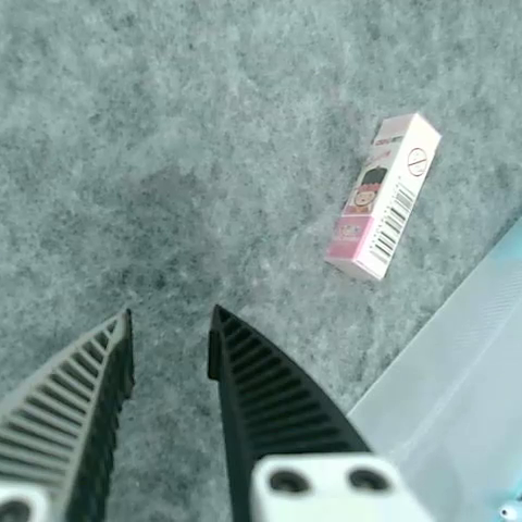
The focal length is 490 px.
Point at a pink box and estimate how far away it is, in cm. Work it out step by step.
Position in the image: (385, 197)
Edge pixels: (350, 274), (417, 114)
Apparent span = √((417 − 350)² + (274 − 114)²) = 173 px
True span ≈ 7.2 cm
Distance = focal length × true span ÷ apparent span = 490 × 7.2 ÷ 173 = 20.4 cm
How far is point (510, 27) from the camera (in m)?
0.257
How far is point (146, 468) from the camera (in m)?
0.170
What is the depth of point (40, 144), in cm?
15.2
